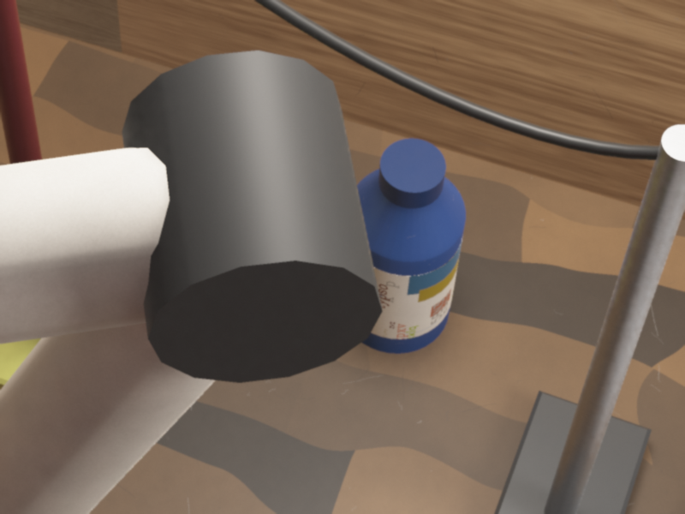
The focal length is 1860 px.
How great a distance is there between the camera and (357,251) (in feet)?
1.686

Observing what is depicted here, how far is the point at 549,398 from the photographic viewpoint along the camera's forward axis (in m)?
0.906

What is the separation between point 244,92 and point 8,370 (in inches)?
16.29

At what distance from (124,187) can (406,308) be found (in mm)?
392

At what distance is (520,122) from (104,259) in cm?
19.0

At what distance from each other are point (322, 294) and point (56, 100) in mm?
527

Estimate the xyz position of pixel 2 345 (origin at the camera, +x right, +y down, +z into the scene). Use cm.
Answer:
(-16.7, 4.3, 90.9)

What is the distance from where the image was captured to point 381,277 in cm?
87.6

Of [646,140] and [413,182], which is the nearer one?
[413,182]

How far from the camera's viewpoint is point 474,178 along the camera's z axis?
992 millimetres

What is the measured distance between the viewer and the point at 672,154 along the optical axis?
61.9cm

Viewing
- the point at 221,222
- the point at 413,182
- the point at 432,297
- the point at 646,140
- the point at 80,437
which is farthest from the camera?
the point at 646,140

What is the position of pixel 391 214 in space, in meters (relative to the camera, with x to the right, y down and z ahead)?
(0.023, -0.019, 0.851)

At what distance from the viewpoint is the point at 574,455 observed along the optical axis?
2.653ft

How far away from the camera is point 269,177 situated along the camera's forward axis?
0.509m

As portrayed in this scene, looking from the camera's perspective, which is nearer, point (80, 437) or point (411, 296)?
point (80, 437)

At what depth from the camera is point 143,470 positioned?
0.893 metres
